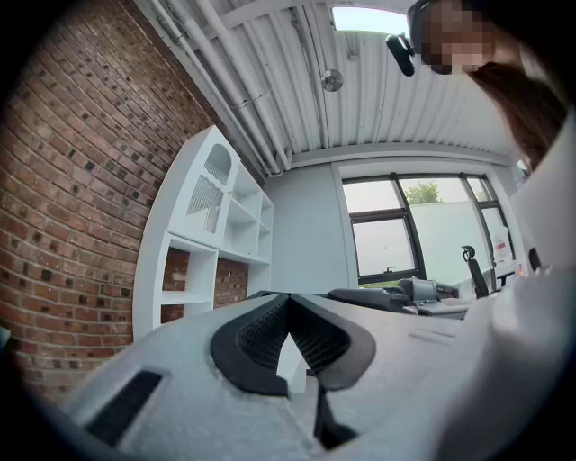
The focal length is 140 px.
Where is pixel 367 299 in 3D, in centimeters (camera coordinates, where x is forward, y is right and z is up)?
(15.1, 10.3, -9.3)

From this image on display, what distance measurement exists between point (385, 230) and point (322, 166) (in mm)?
1278

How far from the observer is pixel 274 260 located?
1.549 meters

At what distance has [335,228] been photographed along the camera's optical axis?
1521mm

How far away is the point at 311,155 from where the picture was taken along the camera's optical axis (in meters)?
1.827

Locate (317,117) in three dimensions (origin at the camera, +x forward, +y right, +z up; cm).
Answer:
(139.7, 35.8, 138.4)

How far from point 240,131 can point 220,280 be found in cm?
144.3

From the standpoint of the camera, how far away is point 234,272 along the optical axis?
1195mm

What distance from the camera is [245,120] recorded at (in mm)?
1062

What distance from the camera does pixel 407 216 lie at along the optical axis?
5.084ft

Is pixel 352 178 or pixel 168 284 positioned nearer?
pixel 168 284

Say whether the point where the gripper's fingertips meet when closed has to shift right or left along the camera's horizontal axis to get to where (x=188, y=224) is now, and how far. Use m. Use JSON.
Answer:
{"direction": "left", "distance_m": 0.415}

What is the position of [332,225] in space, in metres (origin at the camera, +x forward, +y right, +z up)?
(1.539, 0.513, 0.036)

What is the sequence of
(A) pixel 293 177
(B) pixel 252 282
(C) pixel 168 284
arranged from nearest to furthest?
(C) pixel 168 284 → (B) pixel 252 282 → (A) pixel 293 177

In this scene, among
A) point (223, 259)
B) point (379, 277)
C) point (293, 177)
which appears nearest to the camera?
point (223, 259)

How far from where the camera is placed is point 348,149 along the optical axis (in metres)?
1.692

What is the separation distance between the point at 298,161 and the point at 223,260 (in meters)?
1.622

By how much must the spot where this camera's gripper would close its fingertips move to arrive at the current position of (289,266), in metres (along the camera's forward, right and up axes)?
(1.383, 0.002, -0.368)

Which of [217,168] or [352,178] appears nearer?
[217,168]

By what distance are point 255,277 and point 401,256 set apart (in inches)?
71.56

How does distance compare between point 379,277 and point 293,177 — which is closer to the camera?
point 379,277

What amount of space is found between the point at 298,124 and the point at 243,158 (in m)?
0.834

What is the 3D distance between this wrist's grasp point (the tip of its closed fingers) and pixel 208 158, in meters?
0.785

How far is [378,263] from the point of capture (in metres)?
1.520

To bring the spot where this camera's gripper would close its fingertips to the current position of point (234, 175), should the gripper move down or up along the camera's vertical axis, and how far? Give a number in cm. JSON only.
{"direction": "up", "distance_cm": 39.7}

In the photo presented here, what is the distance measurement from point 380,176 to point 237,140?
6.986 feet

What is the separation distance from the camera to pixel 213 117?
3.137 ft
